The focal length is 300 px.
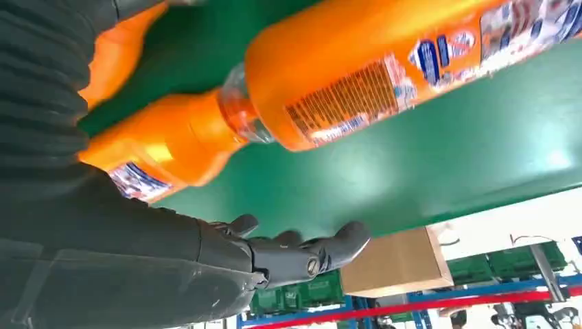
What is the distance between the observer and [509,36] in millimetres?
157

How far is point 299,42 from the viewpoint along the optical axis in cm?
17.0

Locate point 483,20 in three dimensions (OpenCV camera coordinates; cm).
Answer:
(9.8, -7.5, 15.0)

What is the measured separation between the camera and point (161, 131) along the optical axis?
22.7cm

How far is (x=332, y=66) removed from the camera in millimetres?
167

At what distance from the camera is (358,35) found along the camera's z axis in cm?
15.9

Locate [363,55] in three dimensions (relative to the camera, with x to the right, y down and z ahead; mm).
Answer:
(39, -61, 162)

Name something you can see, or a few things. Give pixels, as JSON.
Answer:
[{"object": "bottle", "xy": [357, 76]}]

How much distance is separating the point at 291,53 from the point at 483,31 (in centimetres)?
10.2

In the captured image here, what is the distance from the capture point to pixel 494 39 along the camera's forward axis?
157 mm

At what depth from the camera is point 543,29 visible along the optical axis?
15.6 centimetres

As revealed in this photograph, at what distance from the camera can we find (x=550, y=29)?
0.514 ft
